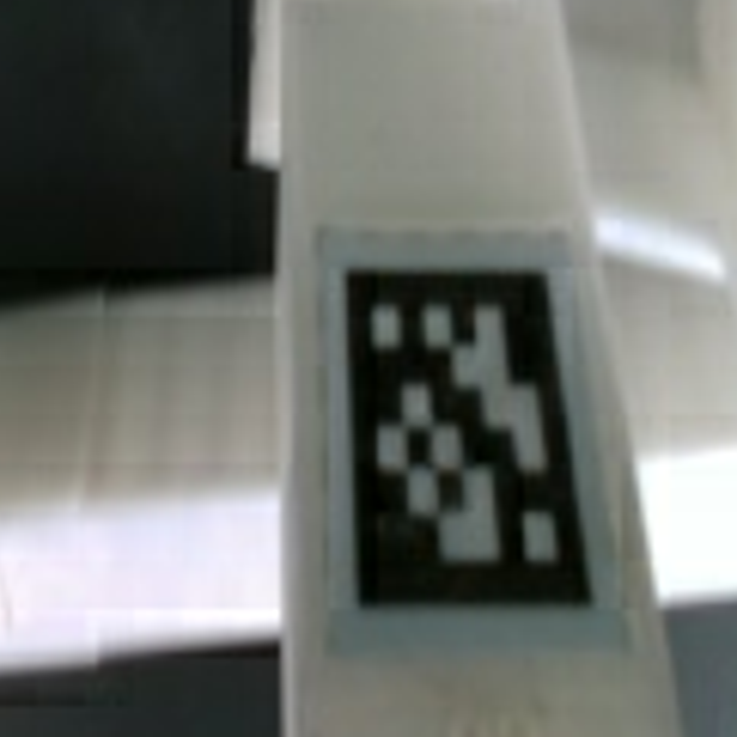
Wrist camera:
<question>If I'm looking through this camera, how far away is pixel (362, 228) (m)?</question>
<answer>roughly 0.090m</answer>
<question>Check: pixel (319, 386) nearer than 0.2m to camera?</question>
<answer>yes</answer>
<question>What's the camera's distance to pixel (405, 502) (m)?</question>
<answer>roughly 0.081m</answer>
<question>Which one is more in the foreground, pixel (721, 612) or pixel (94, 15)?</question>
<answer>pixel (94, 15)</answer>
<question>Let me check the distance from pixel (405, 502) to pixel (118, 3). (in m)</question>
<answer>roughly 0.093m</answer>
